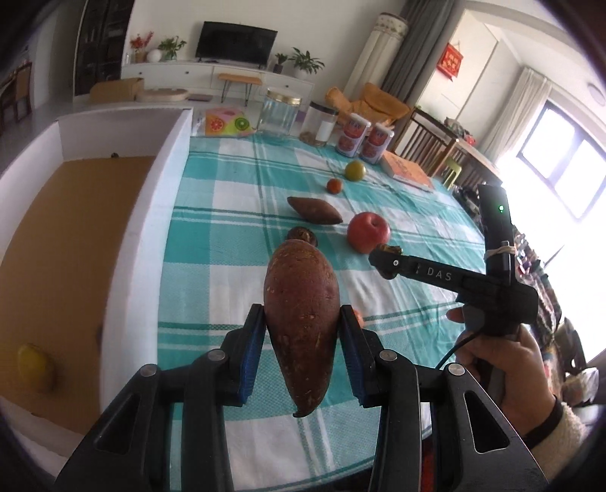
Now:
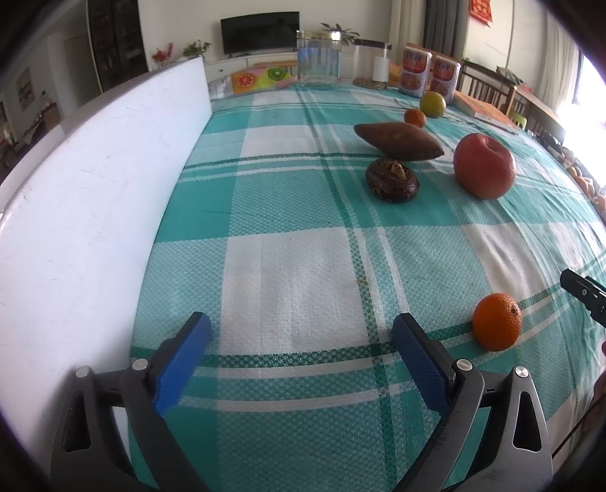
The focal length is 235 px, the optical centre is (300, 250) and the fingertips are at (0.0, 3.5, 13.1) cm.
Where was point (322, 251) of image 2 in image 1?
[258, 278]
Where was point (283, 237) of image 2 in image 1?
[239, 268]
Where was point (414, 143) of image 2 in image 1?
[322, 215]
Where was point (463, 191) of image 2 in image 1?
[350, 248]
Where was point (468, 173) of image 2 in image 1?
[354, 238]
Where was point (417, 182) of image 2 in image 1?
[317, 243]
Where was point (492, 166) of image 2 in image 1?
[370, 236]
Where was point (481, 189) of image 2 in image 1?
[362, 248]
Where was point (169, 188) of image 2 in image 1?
[168, 223]
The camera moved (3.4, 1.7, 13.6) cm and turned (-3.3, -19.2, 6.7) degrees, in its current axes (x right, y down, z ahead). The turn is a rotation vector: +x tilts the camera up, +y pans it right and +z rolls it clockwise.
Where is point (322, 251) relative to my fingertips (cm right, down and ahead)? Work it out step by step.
In image 1: (258, 278)
Lens distortion: small
Without the rotation = (258, 278) rotated by (3.3, 19.2, -6.7) degrees = (340, 264)
Shift in x = 340 - 322 = 18 px
Pixels from centre = 340 - 300 = 40 px
Depth = (focal length · move right - pixels from centre · move ahead) / shift = (235 · 3.4 - 40 · 13.6) / 18 = (799 - 544) / 18 = 255 / 18 = 14.2 cm
Right of the camera = (x - centre x) · depth / focal length = (322 - 300) · 14.2 / 235 = 1.3 cm
Down from the camera = (y - centre y) · depth / focal length = (251 - 250) · 14.2 / 235 = 0.1 cm
Offset = (right, down, depth) - fingertips = (1.3, 0.1, 14.2) - (0.0, 3.5, 13.1) = (1.3, -3.4, 1.1) cm
Between the fingers? no
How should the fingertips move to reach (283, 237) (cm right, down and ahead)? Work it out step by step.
In image 1: (239, 268)
Lens distortion: too large to triangulate
Depth ≈ 14.7 cm
Right of the camera = (x - centre x) · depth / focal length = (283 - 300) · 14.7 / 235 = -1.1 cm
Down from the camera = (y - centre y) · depth / focal length = (237 - 250) · 14.7 / 235 = -0.8 cm
Offset = (right, down, depth) - fingertips = (-1.1, -0.8, 14.7) - (0.0, 3.5, 13.1) = (-1.1, -4.3, 1.6) cm
Between the fingers? no
